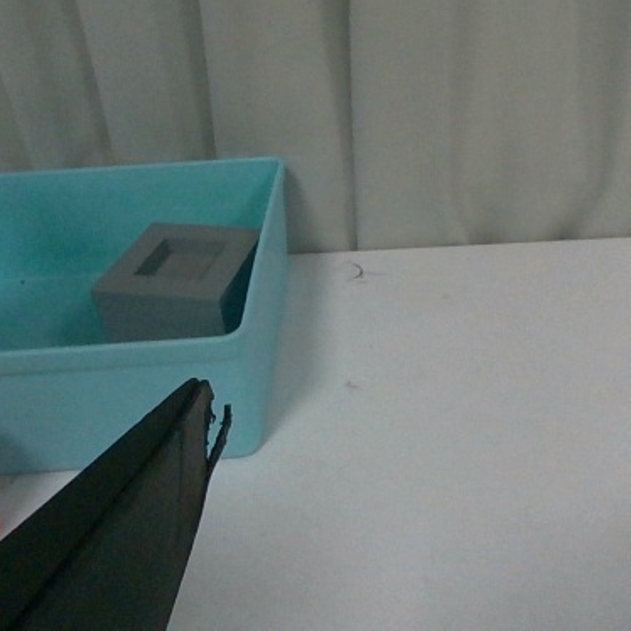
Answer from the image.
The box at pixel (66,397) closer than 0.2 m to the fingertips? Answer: no
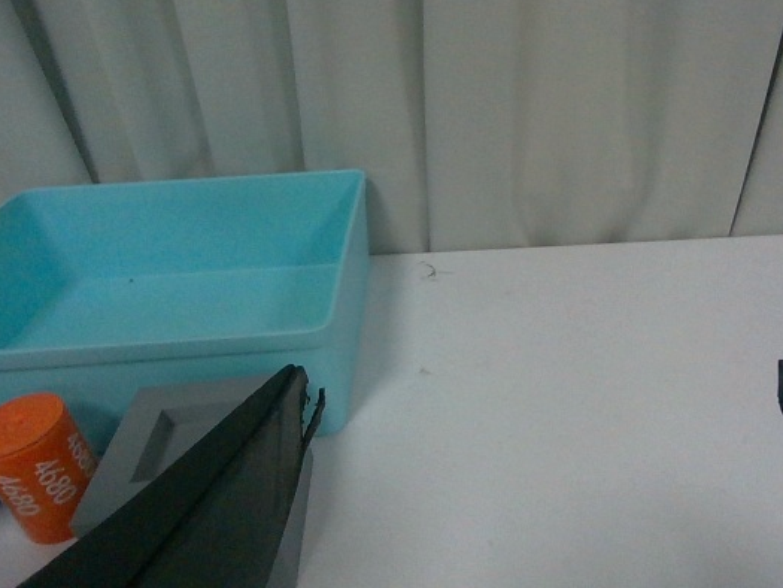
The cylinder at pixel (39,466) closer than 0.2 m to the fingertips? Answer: no
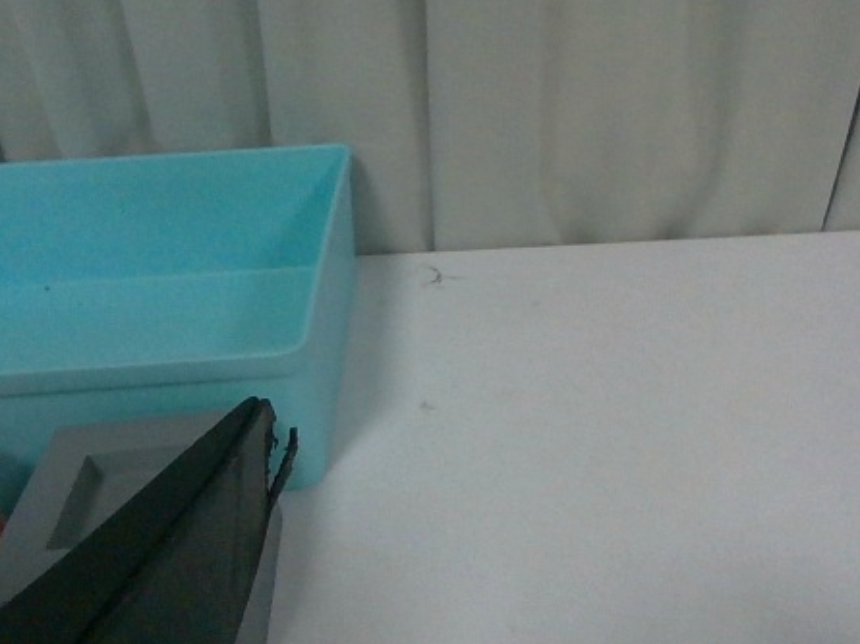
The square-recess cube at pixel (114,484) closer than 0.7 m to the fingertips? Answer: yes
